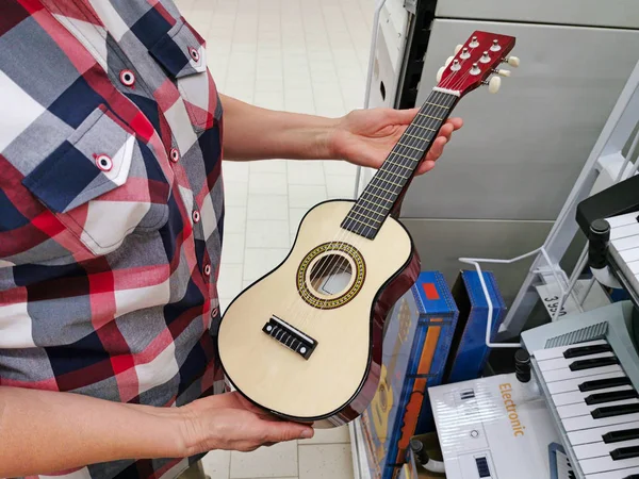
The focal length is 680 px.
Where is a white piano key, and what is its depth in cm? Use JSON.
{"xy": [578, 381], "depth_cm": 92.7}
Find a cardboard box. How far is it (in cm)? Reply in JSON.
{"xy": [473, 325], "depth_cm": 108.6}
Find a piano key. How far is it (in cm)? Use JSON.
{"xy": [588, 383], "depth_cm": 91.9}
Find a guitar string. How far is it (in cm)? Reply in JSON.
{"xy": [383, 193], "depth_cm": 100.2}
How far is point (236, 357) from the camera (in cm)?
94.2
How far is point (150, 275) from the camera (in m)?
0.778
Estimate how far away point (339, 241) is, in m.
1.002
